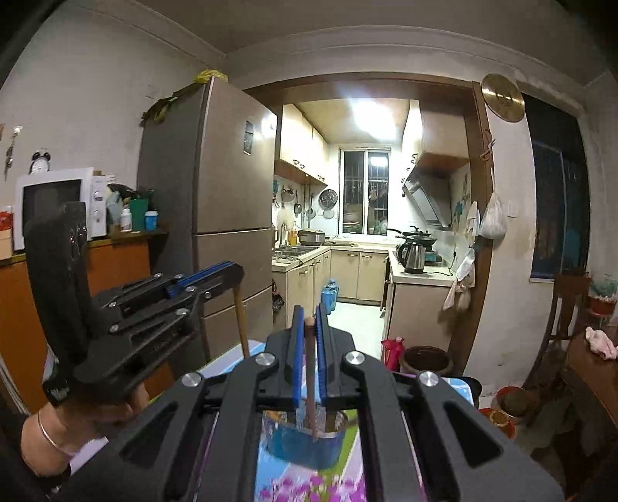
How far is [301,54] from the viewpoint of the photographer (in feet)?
4.055

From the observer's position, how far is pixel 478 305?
1.171 m

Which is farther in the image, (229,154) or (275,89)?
(275,89)

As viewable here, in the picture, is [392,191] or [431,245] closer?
[431,245]

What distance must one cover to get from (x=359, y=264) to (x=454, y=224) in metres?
1.481

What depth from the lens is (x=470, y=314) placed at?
4.169 ft

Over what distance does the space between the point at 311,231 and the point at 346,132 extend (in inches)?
56.76

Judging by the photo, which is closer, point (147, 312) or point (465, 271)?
point (147, 312)

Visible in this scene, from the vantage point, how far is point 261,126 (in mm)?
1133

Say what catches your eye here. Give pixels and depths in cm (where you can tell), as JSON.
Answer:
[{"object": "tall brown fridge", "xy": [216, 208], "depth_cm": 93.3}, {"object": "round metal cup", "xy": [304, 443], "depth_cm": 30.6}, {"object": "table cloth", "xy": [309, 490]}, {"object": "steel kettle", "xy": [412, 253], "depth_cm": 165.7}]

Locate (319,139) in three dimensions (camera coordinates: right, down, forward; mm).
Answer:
(117, -1541, 2903)

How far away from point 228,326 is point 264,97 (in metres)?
1.589

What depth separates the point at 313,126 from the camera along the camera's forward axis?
2667mm

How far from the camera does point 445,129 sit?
4.283 feet

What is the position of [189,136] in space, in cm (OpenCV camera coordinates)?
(-52.2, -51.0, 83.0)

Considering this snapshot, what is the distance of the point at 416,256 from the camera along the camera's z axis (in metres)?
1.643

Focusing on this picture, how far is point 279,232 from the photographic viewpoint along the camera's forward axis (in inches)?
110.43

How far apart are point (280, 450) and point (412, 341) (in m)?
1.546
